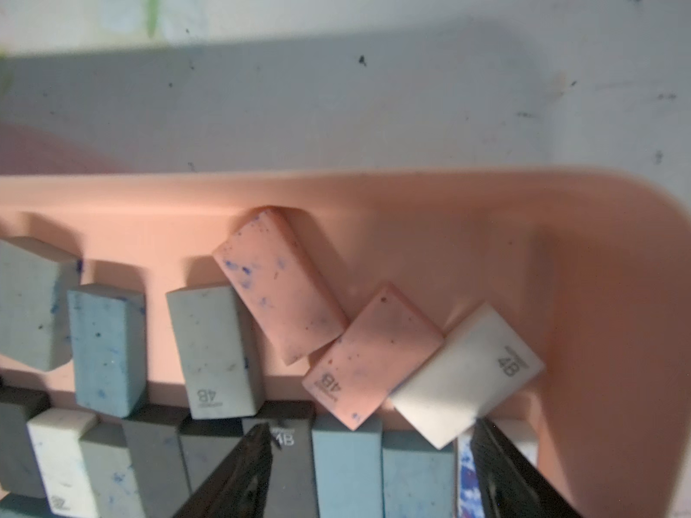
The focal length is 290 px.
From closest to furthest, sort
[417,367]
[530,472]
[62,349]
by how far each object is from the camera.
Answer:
[530,472] → [417,367] → [62,349]

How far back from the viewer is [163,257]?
0.365 feet

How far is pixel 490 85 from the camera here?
84 mm

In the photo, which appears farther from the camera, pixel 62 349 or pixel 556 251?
pixel 62 349

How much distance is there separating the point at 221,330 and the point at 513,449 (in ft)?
0.31

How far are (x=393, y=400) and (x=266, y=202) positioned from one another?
73 mm

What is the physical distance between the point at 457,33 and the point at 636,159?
6.2 cm

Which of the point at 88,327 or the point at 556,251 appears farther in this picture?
the point at 88,327

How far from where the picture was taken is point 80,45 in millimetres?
107

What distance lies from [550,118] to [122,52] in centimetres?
13.9

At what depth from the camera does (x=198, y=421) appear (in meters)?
0.12

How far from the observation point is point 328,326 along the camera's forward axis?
94 millimetres

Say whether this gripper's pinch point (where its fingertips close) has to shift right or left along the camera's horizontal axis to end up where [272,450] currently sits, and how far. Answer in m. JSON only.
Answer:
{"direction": "left", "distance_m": 0.032}

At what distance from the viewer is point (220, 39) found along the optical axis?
97 mm

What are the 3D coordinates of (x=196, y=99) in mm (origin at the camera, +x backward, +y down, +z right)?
(-102, -49, -49)

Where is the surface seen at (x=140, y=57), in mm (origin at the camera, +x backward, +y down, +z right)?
(-103, -63, -68)

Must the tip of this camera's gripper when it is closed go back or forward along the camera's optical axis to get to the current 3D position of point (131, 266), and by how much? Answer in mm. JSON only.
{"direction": "forward", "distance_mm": 21}

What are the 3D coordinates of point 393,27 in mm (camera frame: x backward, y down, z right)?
(-87, -64, 14)

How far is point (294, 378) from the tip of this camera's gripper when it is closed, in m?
0.03

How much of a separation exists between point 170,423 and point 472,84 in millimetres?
152

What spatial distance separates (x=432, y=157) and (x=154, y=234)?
0.329 feet

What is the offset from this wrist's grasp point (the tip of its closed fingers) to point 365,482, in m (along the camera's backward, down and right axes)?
(-0.010, 0.023, 0.001)

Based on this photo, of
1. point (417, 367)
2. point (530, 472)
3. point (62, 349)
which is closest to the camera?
point (530, 472)

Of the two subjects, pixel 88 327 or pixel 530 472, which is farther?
pixel 88 327

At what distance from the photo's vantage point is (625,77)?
0.08 m

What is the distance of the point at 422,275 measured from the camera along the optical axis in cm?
9.2

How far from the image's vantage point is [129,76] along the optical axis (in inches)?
4.14
